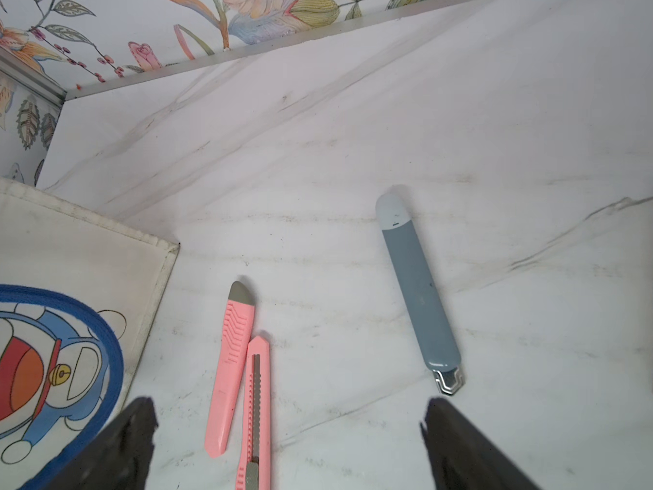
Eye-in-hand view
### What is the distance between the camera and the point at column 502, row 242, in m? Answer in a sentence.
Relative to the camera, the point at column 502, row 242 sits at a depth of 0.295m.

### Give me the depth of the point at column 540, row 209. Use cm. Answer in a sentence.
Looking through the camera, the point at column 540, row 209 is about 29.3cm away.

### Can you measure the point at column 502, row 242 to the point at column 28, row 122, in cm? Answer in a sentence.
Going straight from the point at column 502, row 242 to the point at column 28, row 122 covers 82.8cm.

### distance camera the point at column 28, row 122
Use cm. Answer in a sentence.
The depth of the point at column 28, row 122 is 57.7cm.

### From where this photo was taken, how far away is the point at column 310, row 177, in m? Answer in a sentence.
From where the picture was taken, the point at column 310, row 177 is about 0.365m away.

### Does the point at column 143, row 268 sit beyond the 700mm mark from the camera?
no

